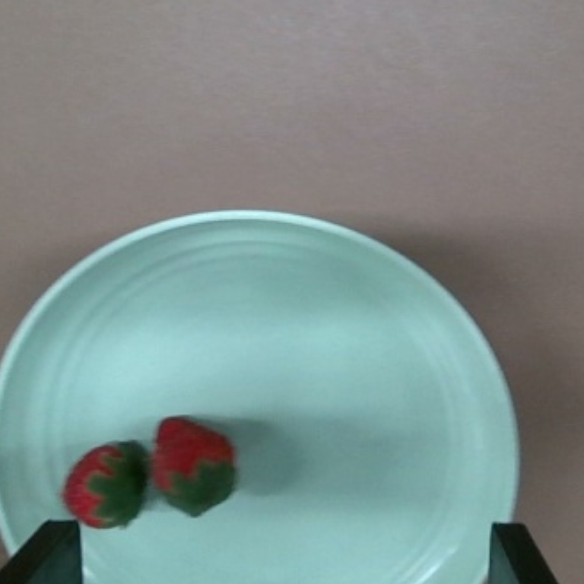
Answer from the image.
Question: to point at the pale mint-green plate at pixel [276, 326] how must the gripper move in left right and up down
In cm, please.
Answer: left 1.1 cm / up 3.4 cm

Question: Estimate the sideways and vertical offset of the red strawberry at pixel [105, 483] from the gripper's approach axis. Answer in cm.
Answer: left 7.2 cm / down 2.0 cm

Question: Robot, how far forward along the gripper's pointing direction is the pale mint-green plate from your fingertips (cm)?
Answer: roughly 10.4 cm

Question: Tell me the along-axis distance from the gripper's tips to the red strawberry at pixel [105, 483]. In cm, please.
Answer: roughly 8.4 cm

